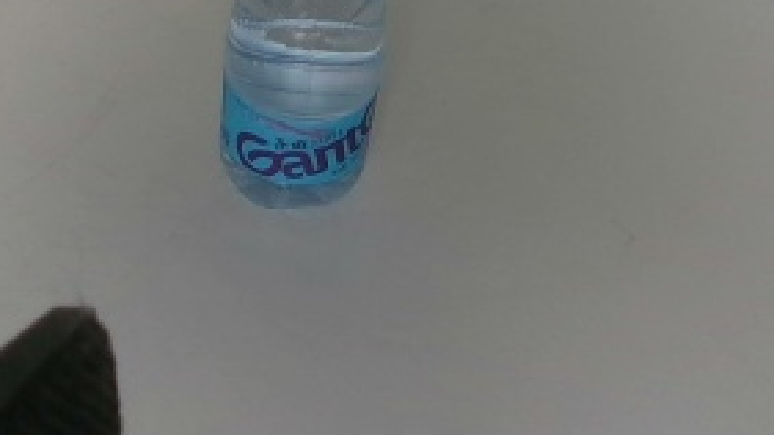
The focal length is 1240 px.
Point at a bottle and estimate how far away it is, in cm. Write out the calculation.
Position in the image: (307, 12)
Edge pixels: (229, 22), (380, 30)
Apparent size = √((380 − 229)² + (30 − 22)²) = 151 px
True size ≈ 5.8 cm
Depth = focal length × true size ÷ apparent size = 1240 × 5.8 ÷ 151 = 47.6 cm
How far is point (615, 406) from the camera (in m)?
0.51
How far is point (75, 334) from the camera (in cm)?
10.6
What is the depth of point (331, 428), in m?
0.48
